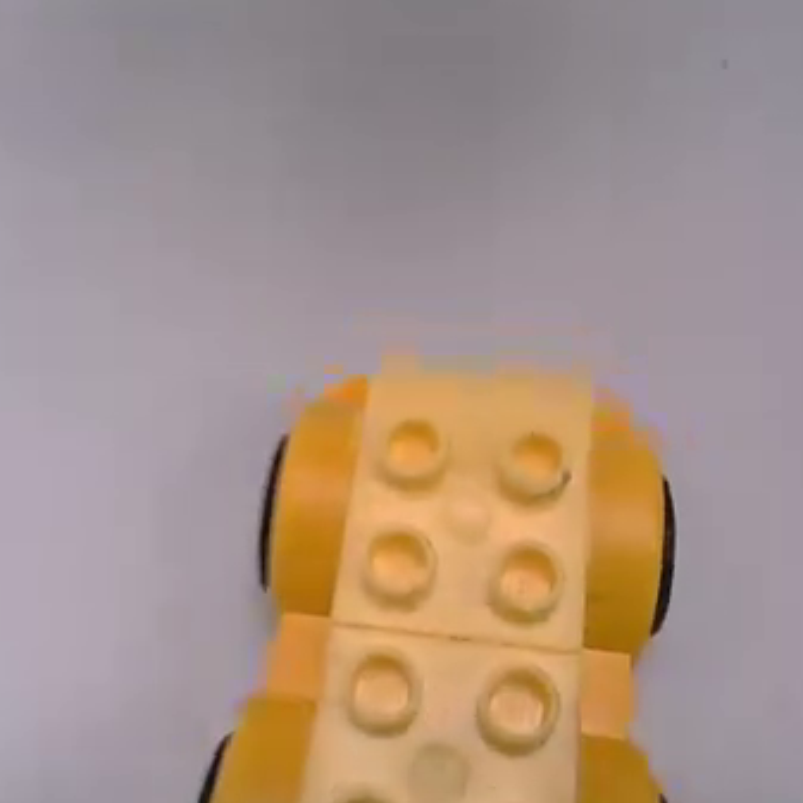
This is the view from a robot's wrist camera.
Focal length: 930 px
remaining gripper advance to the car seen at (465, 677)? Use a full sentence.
For the fingertips to be even with the car seen at (465, 677), the arm must advance 21mm.
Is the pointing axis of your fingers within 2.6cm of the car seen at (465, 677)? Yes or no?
Yes
